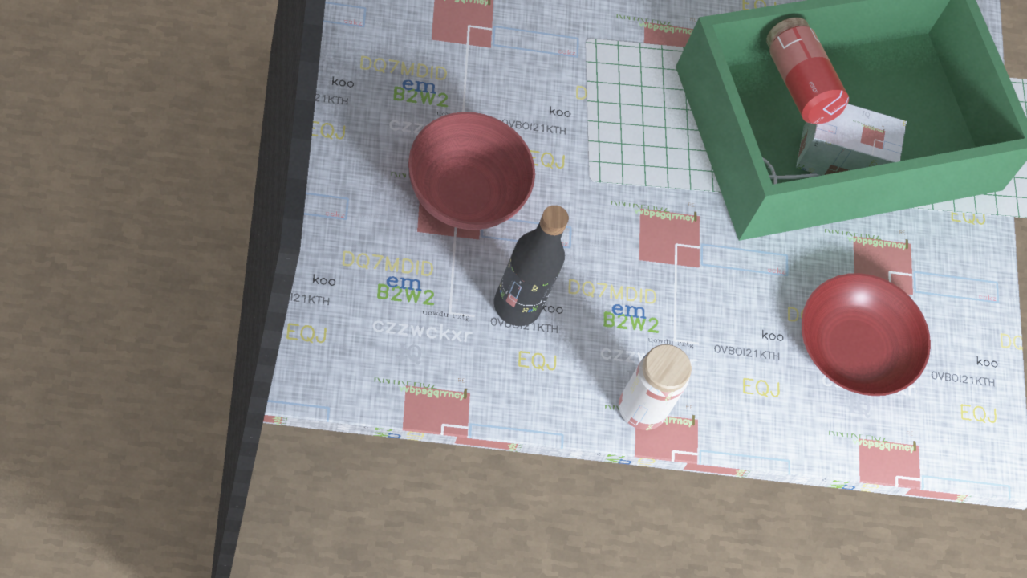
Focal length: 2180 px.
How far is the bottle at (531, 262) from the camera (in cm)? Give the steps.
Physical size ~ 5.9 cm
Edges: (511, 254), (557, 274)
Size in the image = sqrt((557 - 511)**2 + (274 - 254)**2) = 50 px
Distance = focal length * physical size / size in the image = 2180 * 5.9 / 50 = 257.2 cm
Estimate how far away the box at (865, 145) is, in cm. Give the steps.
Physical size ~ 12.9 cm
Edges: (802, 133), (901, 152)
Size in the image = sqrt((901 - 802)**2 + (152 - 133)**2) = 101 px
Distance = focal length * physical size / size in the image = 2180 * 12.9 / 101 = 278.4 cm
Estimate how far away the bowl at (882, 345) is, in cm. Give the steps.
Physical size ~ 16.6 cm
Edges: (809, 297), (922, 372)
Size in the image = sqrt((922 - 809)**2 + (372 - 297)**2) = 136 px
Distance = focal length * physical size / size in the image = 2180 * 16.6 / 136 = 266.1 cm
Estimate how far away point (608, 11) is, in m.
2.87
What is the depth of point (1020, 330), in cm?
277.6
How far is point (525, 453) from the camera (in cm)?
346.7
